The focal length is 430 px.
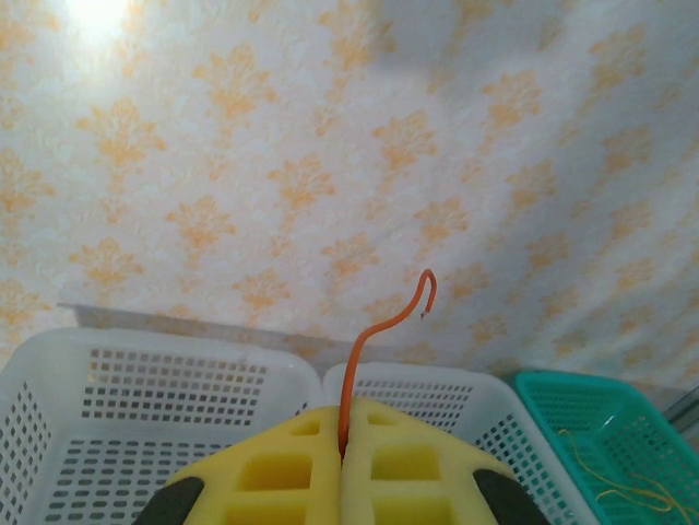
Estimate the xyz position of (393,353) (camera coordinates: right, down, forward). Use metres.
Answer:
(0.061, 0.111, 0.528)

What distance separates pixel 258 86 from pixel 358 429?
0.293m

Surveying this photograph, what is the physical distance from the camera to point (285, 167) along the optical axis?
35.7 cm

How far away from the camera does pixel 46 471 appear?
362mm

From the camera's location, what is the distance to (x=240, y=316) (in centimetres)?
44.5

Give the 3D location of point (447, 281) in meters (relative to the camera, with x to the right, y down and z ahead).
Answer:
(0.113, 0.020, 0.471)

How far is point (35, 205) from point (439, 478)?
0.382m

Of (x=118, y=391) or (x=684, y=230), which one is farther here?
(x=684, y=230)

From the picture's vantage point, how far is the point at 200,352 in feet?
1.353

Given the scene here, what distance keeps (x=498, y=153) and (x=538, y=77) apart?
0.223 feet

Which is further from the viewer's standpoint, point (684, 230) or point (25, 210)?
point (684, 230)

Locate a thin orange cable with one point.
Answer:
(353,357)

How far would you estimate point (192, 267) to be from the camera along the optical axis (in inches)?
15.70

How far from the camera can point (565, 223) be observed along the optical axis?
45.1cm

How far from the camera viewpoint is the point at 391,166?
37.4 cm

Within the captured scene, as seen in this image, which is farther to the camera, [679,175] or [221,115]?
[679,175]

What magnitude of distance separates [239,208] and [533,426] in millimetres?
416

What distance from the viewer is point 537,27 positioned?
0.325 metres
